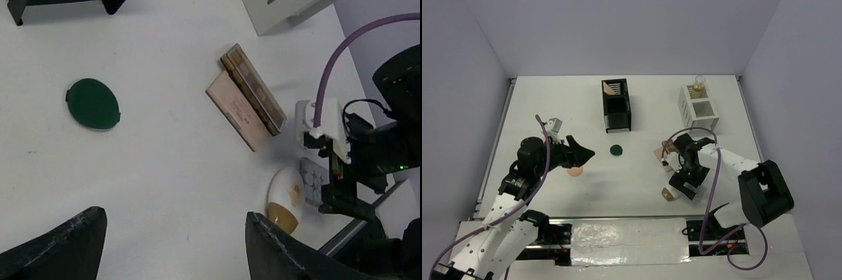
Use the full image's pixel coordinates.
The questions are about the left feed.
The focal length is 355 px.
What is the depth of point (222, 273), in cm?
40.1
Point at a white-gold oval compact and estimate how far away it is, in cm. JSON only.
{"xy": [284, 202], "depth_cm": 45.6}
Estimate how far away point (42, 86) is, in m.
0.316
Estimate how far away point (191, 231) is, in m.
0.385
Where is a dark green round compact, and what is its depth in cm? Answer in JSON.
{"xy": [94, 103], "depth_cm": 33.9}
